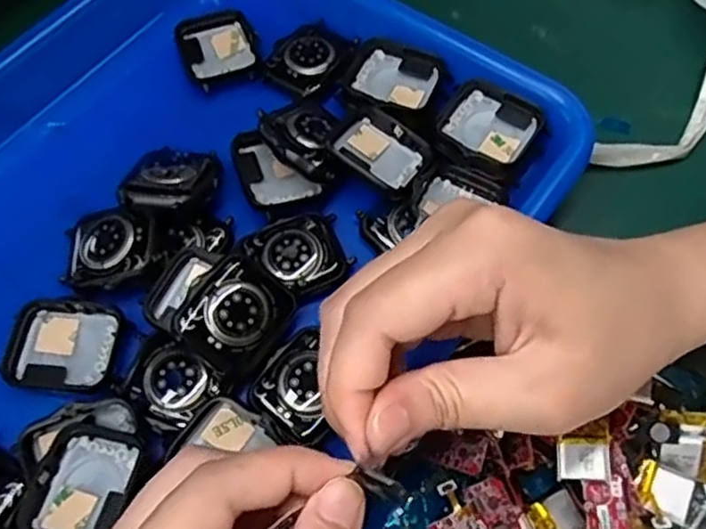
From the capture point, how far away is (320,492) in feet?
0.605

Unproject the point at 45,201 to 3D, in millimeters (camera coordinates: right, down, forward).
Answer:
(-141, -29, 318)

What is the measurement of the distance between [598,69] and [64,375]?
0.293 m

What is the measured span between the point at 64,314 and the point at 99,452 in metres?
0.063

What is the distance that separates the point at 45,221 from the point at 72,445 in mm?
112

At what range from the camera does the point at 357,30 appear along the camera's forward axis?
0.341m

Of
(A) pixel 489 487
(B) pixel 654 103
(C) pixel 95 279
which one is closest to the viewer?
(A) pixel 489 487

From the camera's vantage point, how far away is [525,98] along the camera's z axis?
0.307m

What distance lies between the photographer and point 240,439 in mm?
249

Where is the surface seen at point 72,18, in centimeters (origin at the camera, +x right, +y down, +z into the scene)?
(-14.0, -12.3, 34.7)

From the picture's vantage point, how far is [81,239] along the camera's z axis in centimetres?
28.4

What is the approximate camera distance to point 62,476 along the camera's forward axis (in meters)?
0.246

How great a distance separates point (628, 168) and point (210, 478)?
0.816 feet

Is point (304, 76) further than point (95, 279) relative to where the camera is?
Yes

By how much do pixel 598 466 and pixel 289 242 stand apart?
0.146 metres

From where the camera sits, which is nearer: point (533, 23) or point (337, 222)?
point (337, 222)

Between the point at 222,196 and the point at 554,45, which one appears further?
the point at 554,45

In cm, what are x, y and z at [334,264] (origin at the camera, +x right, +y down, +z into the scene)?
(-0.8, 0.0, 28.6)

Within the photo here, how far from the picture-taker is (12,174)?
1.062 feet

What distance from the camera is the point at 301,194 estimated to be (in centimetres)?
30.1

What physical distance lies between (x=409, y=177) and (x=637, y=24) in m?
0.170

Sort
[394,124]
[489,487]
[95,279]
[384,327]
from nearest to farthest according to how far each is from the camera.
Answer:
[384,327] < [489,487] < [95,279] < [394,124]

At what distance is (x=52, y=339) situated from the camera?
0.908 feet
